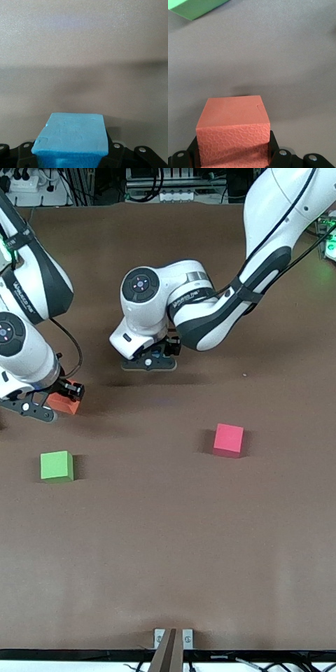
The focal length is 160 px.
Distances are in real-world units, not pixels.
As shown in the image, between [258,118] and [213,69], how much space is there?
10.7 centimetres

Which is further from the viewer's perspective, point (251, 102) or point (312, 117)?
point (312, 117)

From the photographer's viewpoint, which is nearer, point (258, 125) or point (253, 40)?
point (258, 125)

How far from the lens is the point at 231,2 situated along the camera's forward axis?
0.614 feet

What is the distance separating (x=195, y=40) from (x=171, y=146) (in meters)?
0.162

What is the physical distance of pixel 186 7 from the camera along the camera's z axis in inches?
5.74

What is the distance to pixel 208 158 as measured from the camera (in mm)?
124

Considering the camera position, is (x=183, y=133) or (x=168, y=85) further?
(x=183, y=133)

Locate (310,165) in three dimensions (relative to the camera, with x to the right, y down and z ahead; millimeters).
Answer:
(37, 51, 101)

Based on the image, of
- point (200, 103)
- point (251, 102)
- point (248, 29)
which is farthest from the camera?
point (200, 103)

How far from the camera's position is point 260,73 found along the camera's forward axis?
21.3 centimetres

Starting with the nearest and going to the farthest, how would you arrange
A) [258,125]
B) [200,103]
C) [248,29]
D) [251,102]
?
[258,125] < [251,102] < [248,29] < [200,103]

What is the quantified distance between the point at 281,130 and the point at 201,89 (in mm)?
129

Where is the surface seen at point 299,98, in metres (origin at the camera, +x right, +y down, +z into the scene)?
(0.068, 0.021, 0.226)

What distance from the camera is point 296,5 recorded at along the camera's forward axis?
193mm

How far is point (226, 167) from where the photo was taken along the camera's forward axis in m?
0.127

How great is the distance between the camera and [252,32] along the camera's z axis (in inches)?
7.79

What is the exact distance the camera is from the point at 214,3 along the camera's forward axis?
170 mm

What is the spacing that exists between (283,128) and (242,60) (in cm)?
11.8

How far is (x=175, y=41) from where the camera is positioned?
195 millimetres

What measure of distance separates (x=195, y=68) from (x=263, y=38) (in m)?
0.098

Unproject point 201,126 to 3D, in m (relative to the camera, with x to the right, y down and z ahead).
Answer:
(-0.038, 0.032, 0.118)

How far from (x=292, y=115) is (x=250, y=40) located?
0.405 ft
